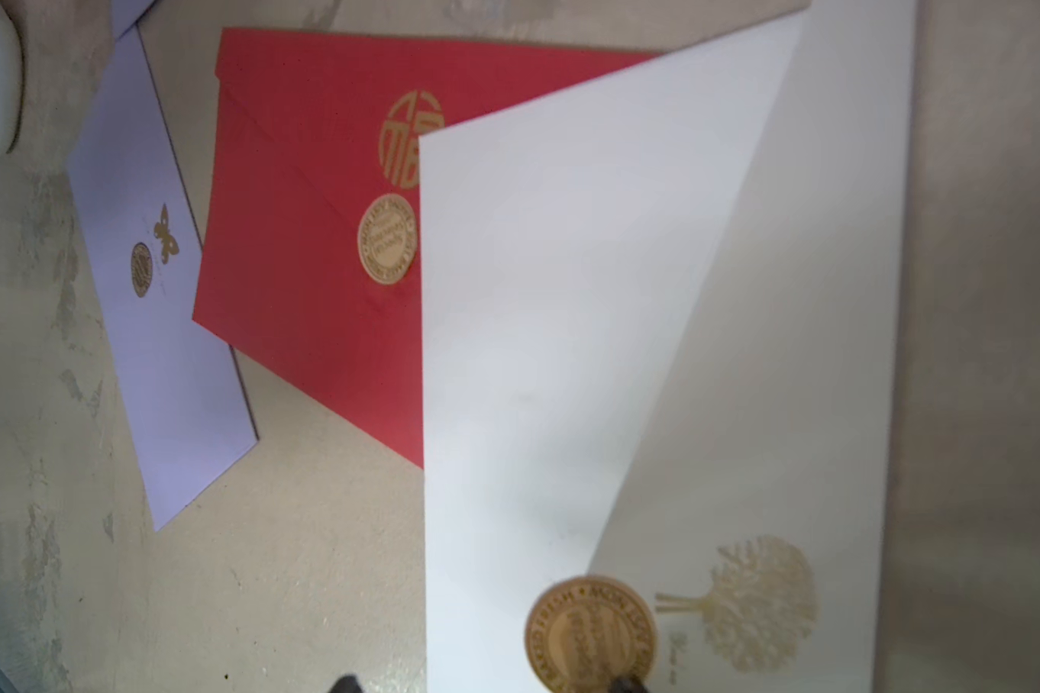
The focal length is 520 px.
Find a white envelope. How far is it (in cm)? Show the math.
Position in the image: (553, 369)
Opposite edges: (424, 430), (890, 430)
Size in the image = 890 − 424 = 466 px
Actual size ≈ 11.1 cm
Distance from the camera = focal length × actual size ÷ size in the image = 520 × 11.1 ÷ 466 = 12.4 cm
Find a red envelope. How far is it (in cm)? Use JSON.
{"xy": [300, 208], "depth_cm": 18.7}
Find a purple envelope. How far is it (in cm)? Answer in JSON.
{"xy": [159, 328], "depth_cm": 25.6}
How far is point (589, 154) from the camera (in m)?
0.123
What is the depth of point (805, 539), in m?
0.102
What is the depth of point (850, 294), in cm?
9.6
